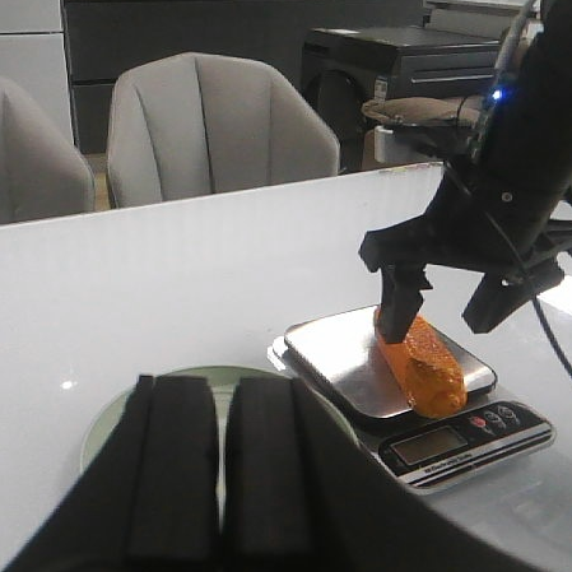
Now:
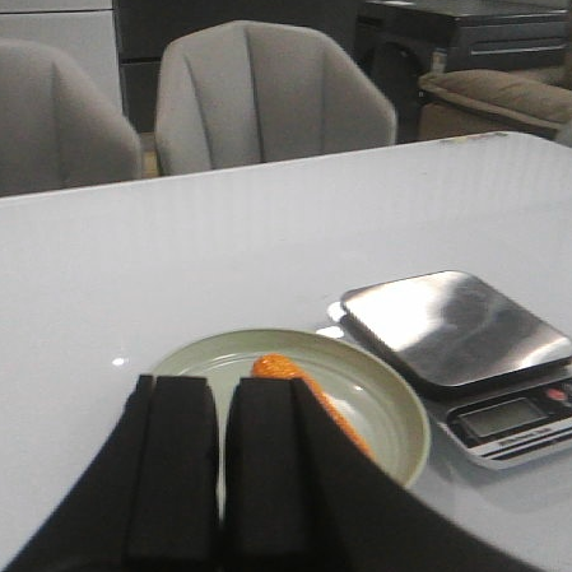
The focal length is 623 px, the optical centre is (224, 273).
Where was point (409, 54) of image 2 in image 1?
[353, 81]
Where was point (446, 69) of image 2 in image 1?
[387, 96]
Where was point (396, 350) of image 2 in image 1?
[334, 384]
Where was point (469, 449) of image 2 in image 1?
[398, 477]
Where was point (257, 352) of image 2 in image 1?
hidden
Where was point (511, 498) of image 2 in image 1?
hidden
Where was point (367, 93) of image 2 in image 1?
[312, 124]
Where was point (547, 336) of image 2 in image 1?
[470, 366]
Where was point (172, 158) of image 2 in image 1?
[123, 187]
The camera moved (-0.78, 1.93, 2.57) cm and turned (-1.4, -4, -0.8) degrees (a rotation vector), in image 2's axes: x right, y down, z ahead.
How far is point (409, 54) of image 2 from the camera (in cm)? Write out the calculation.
Same point in image 1: (353, 81)
Lens distortion: small
Corrected for the turn = (353, 81) rotated by (1.4, 4, 0.8) degrees = (403, 63)
Parallax in y = 63 − 54 = 9 px, too small to triangulate
Depth ≈ 211.0 cm
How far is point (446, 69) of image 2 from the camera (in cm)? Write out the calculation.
Same point in image 1: (387, 96)
Lens distortion: small
Corrected for the turn = (387, 96) rotated by (1.4, 4, 0.8) degrees = (438, 78)
Parallax in y = 78 − 69 = 9 px, too small to triangulate
Depth ≈ 195.9 cm
